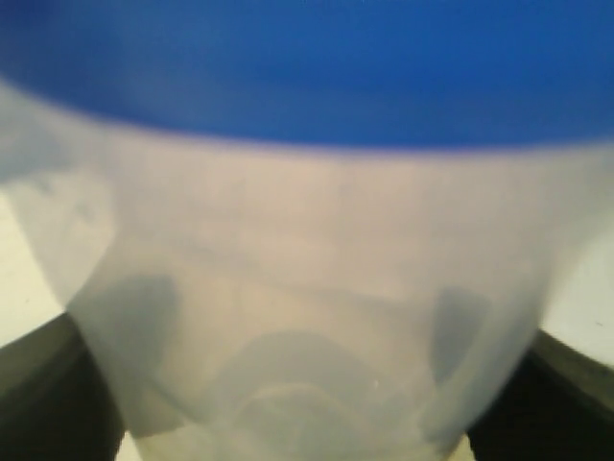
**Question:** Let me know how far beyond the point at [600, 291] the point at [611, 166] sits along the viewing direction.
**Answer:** 2.2 in, approximately.

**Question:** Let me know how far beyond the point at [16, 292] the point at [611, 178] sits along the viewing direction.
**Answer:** 2.5 in, approximately.

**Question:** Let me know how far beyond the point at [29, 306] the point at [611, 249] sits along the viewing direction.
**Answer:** 1.4 in, approximately.

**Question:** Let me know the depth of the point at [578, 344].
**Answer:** The camera is 7.9 in from the point at [578, 344].

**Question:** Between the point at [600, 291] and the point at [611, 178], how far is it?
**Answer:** 3.5 in

